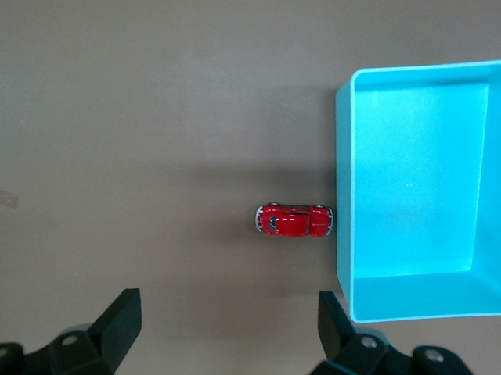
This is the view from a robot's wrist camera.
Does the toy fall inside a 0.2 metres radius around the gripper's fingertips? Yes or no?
no
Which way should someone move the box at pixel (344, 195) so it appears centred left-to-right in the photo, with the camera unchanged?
left
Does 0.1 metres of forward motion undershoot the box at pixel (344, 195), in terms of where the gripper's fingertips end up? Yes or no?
yes
